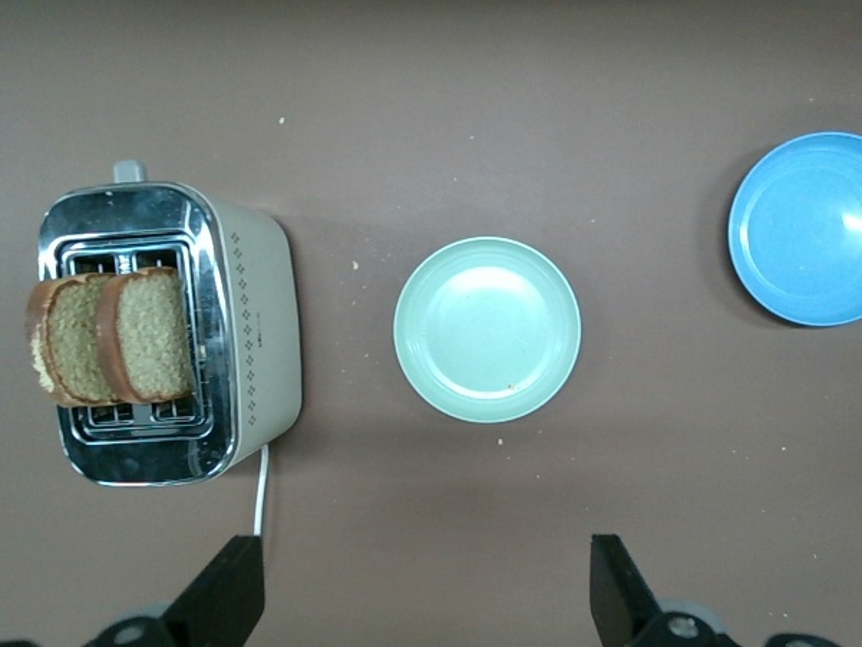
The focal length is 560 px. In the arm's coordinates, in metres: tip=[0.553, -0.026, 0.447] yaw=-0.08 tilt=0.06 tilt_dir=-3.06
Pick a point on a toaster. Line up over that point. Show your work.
Toaster: pixel (125, 225)
Where the gripper would land: (480, 352)
Gap right in the picture ~ -0.273 m
Gap up in the picture ~ 0.128 m
Picture right, in the arm's axes = (cos(yaw), sin(yaw)) = (cos(-0.08), sin(-0.08)) = (0.997, -0.080)
Picture up, in the arm's axes = (-sin(yaw), cos(yaw)) = (0.080, 0.997)
Move = gap right * picture right + gap up * picture up = -0.273 * (0.997, -0.080) + 0.128 * (0.080, 0.997) = (-0.262, 0.149) m
Goal = tip + move = (0.553, -0.026) + (-0.262, 0.149) = (0.291, 0.123) m
Length of the move = sqrt((-0.262)**2 + 0.149**2) = 0.301 m
Lined up already (within 0.02 m)? 0.301 >= 0.02, so no
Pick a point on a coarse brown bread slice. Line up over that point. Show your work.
Coarse brown bread slice: pixel (141, 326)
Where the gripper would land: (480, 352)
Gap right in the picture ~ -0.252 m
Gap up in the picture ~ 0.049 m
Picture right, in the arm's axes = (cos(yaw), sin(yaw)) = (cos(-0.08), sin(-0.08)) = (0.997, -0.080)
Picture up, in the arm's axes = (-sin(yaw), cos(yaw)) = (0.080, 0.997)
Move = gap right * picture right + gap up * picture up = -0.252 * (0.997, -0.080) + 0.049 * (0.080, 0.997) = (-0.247, 0.069) m
Goal = tip + move = (0.553, -0.026) + (-0.247, 0.069) = (0.306, 0.043) m
Length of the move = sqrt((-0.247)**2 + 0.069**2) = 0.256 m
Lined up already (within 0.02 m)? 0.256 >= 0.02, so no
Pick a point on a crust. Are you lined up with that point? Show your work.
Crust: pixel (46, 293)
Where the gripper would land: (480, 352)
Gap right in the picture ~ -0.311 m
Gap up in the picture ~ 0.075 m
Picture right, in the arm's axes = (cos(yaw), sin(yaw)) = (cos(-0.08), sin(-0.08)) = (0.997, -0.080)
Picture up, in the arm's axes = (-sin(yaw), cos(yaw)) = (0.080, 0.997)
Move = gap right * picture right + gap up * picture up = -0.311 * (0.997, -0.080) + 0.075 * (0.080, 0.997) = (-0.304, 0.100) m
Goal = tip + move = (0.553, -0.026) + (-0.304, 0.100) = (0.249, 0.074) m
Length of the move = sqrt((-0.304)**2 + 0.100**2) = 0.320 m
Lined up (within 0.02 m)? 0.320 >= 0.02, so no
